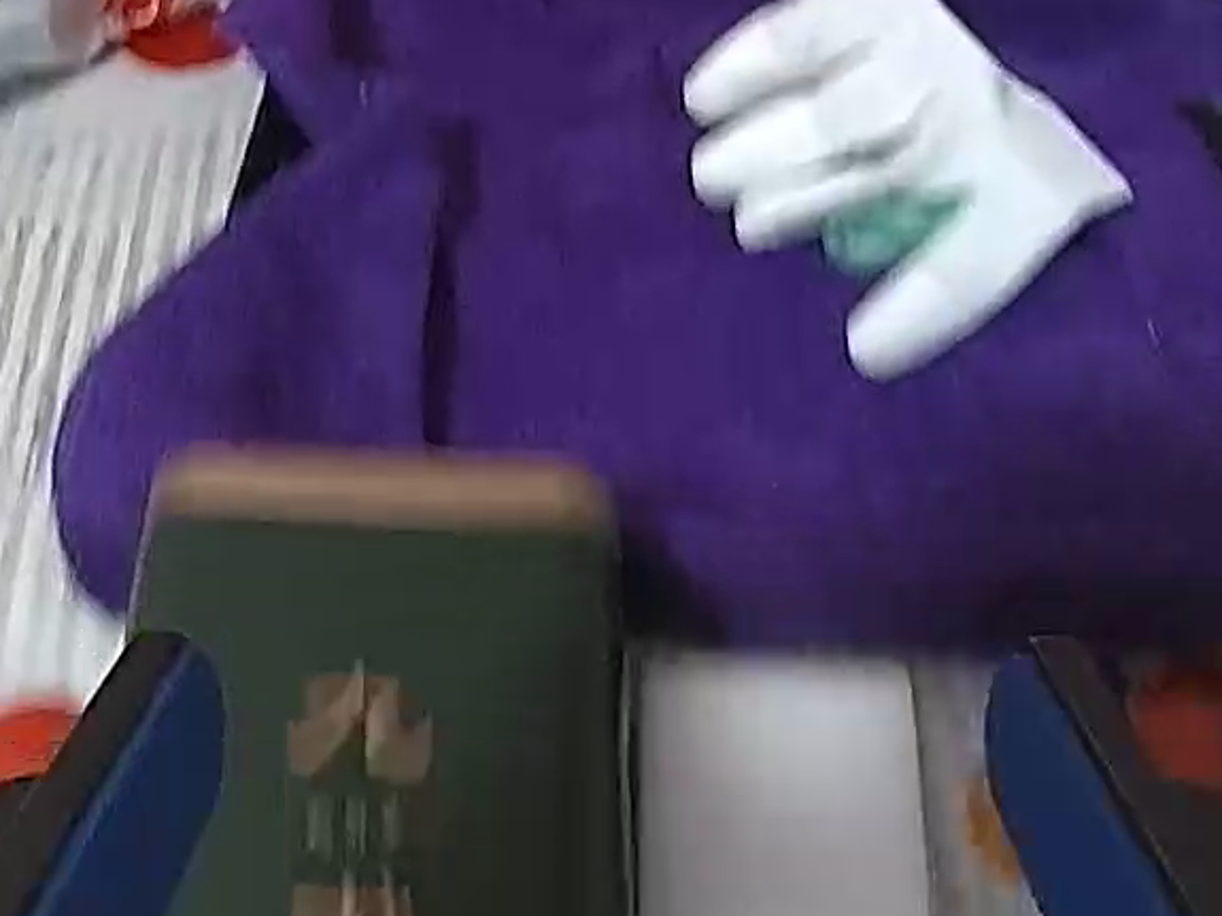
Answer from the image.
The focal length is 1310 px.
Would pulling the white glove to the right bring it closer to the centre of the photo?

no

After a quarter turn to the right, which edge would the white glove be closer to, the top or bottom?

bottom

